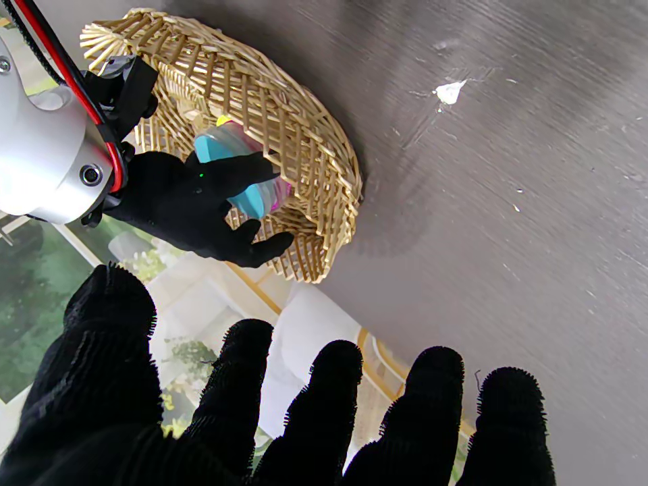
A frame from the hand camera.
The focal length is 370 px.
The depth at pixel 580,88 is 17.0 cm.
The estimated distance from pixel 347,27 to pixel 580,88 is 12.2 cm.
The camera sees pixel 422,138 at a depth of 24.1 cm.
Ranking pixel 347,27 and pixel 315,108 by depth, the farther comes out as pixel 315,108.
Pixel 501,250 has a depth from the camera of 26.5 cm.
Along the camera's viewing axis, pixel 28,361 is 46.3 cm out.
From the viewpoint of this photo, pixel 212,77 is 23.7 cm away.
